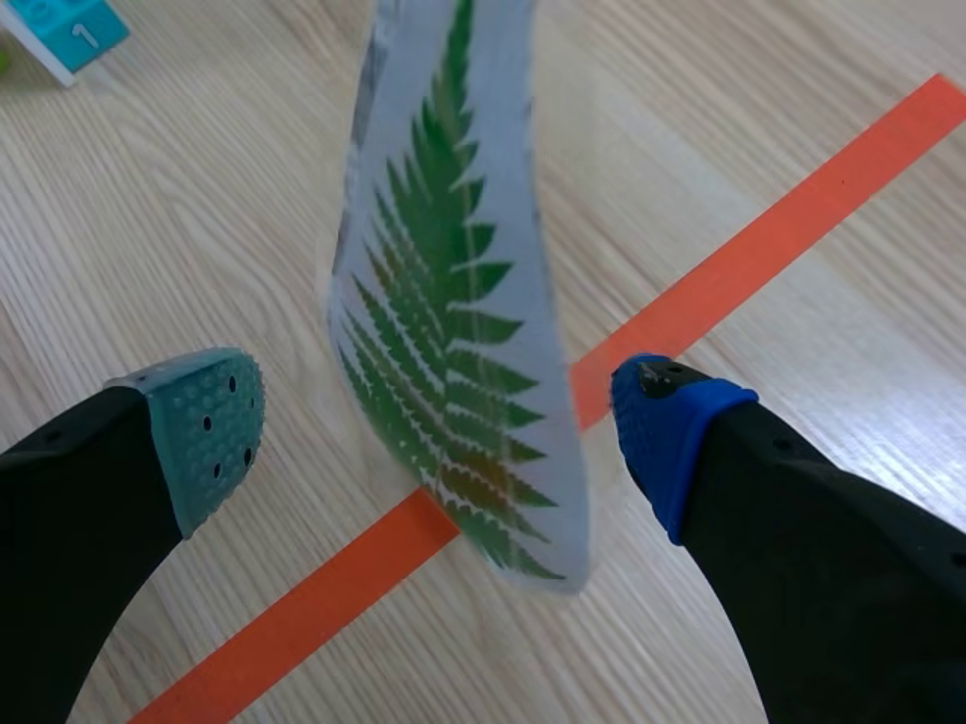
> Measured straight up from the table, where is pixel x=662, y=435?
It's 9.0 cm up.
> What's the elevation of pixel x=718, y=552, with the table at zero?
It's 9.2 cm up.
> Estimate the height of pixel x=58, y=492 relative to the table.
Its height is 12.9 cm.
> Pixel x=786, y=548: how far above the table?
It's 11.0 cm up.
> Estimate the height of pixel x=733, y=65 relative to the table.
Its height is 0.0 cm.
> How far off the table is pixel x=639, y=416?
Its height is 8.4 cm.
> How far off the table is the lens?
It's 19.8 cm up.
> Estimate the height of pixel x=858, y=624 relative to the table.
It's 11.9 cm up.
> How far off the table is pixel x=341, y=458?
Its height is 0.0 cm.
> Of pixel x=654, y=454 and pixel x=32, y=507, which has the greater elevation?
Pixel x=32, y=507 is higher.
